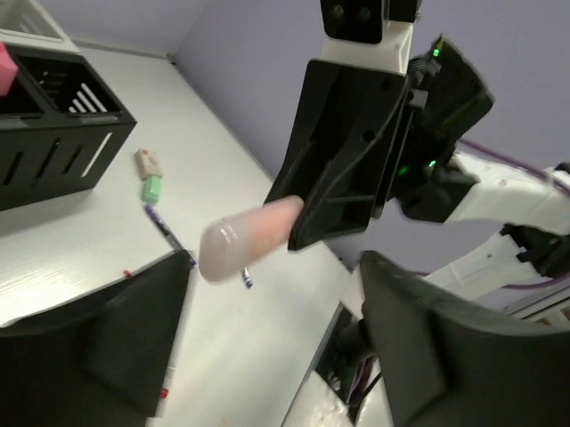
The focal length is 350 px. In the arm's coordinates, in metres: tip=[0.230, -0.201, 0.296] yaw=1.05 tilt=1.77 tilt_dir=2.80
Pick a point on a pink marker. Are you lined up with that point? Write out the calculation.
Pink marker: pixel (240, 239)
Where the gripper would land if lowered straight down: (273, 256)
Offset right in the image ≈ -0.020 m
Offset up in the image ≈ -0.011 m (measured in the arm's xy plane; from this camera angle, the point appears above the landing spot)
Image right, in the arm's axes = (cos(yaw), sin(yaw)) = (cos(1.05), sin(1.05)) = (0.498, 0.867)
Image up, in the arm's axes = (-sin(yaw), cos(yaw)) = (-0.867, 0.498)
Move = offset right * image right + offset up * image up = -0.020 * (0.498, 0.867) + (-0.011) * (-0.867, 0.498) = (0.000, -0.023) m
Goal = tip + move = (0.230, -0.201) + (0.000, -0.023) = (0.230, -0.224) m
Distance to move = sqrt(0.000^2 + (-0.023)^2) = 0.023 m
Lined up (within 0.02 m)? 0.023 >= 0.02, so no
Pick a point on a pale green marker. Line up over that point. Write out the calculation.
Pale green marker: pixel (153, 184)
Where the gripper would land if lowered straight down: (273, 256)
Offset right in the image ≈ -0.042 m
Offset up in the image ≈ 0.352 m
Image right, in the arm's axes = (cos(yaw), sin(yaw)) = (cos(1.05), sin(1.05)) = (0.498, 0.867)
Image up, in the arm's axes = (-sin(yaw), cos(yaw)) = (-0.867, 0.498)
Move = offset right * image right + offset up * image up = -0.042 * (0.498, 0.867) + 0.352 * (-0.867, 0.498) = (-0.326, 0.139) m
Goal = tip + move = (0.230, -0.201) + (-0.326, 0.139) = (-0.096, -0.062) m
Distance to move = sqrt((-0.326)^2 + 0.139^2) = 0.354 m
Lined up already (within 0.02 m)? 0.354 >= 0.02, so no
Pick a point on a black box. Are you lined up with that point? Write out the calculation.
Black box: pixel (66, 126)
Where the gripper would land if lowered straight down: (273, 256)
Offset right in the image ≈ -0.142 m
Offset up in the image ≈ 0.208 m
Image right, in the arm's axes = (cos(yaw), sin(yaw)) = (cos(1.05), sin(1.05)) = (0.498, 0.867)
Image up, in the arm's axes = (-sin(yaw), cos(yaw)) = (-0.867, 0.498)
Move = offset right * image right + offset up * image up = -0.142 * (0.498, 0.867) + 0.208 * (-0.867, 0.498) = (-0.251, -0.020) m
Goal = tip + move = (0.230, -0.201) + (-0.251, -0.020) = (-0.021, -0.221) m
Distance to move = sqrt((-0.251)^2 + (-0.020)^2) = 0.252 m
Lined up (within 0.02 m)? 0.252 >= 0.02, so no
